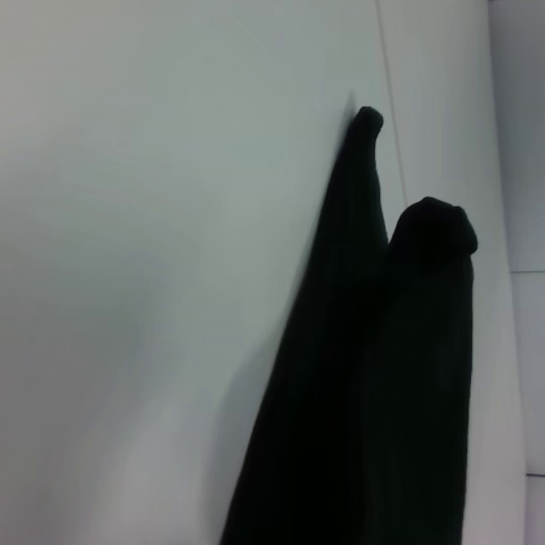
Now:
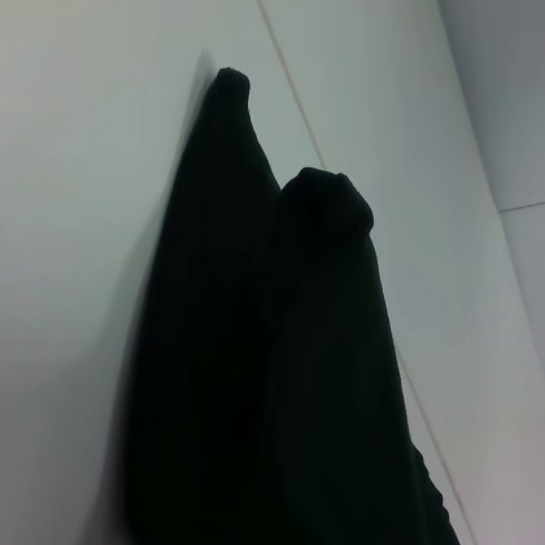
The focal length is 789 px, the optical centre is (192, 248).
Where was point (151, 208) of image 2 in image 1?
[311, 209]
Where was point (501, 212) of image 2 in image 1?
[512, 272]
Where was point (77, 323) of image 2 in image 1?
[272, 281]
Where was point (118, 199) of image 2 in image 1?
[297, 198]
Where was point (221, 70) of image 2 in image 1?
[362, 108]
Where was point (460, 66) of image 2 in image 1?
[499, 133]
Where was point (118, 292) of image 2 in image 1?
[291, 266]
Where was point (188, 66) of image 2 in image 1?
[340, 105]
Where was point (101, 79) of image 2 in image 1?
[298, 108]
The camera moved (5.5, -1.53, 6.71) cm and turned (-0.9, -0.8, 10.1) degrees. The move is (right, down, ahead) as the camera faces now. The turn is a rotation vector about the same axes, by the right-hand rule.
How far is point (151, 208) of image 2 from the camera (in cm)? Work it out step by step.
Same point in image 1: (311, 209)
Lens distortion: small
With the camera's turn undone = (311, 209) rotated by (0.9, 0.8, -10.1) degrees = (313, 175)
Disparity in x = 313 - 151 = 162 px
Pixels from centre = 313 - 192 = 121 px
Depth = (focal length * move right - pixels from centre * move ahead) / disparity = (789 * 5.5 - 121 * 6.71) / 162 = (4339.5 - 811.91) / 162 = 3527.59 / 162 = 21.8 cm
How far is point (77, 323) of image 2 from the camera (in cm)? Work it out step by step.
Same point in image 1: (272, 281)
Lens distortion: small
With the camera's turn undone = (272, 281) rotated by (0.9, 0.8, -10.1) degrees = (287, 253)
Disparity in x = 287 - 77 = 210 px
Pixels from centre = 287 - 192 = 95 px
Depth = (focal length * move right - pixels from centre * move ahead) / disparity = (789 * 5.5 - 95 * 6.71) / 210 = (4339.5 - 637.45) / 210 = 3702.05 / 210 = 17.6 cm
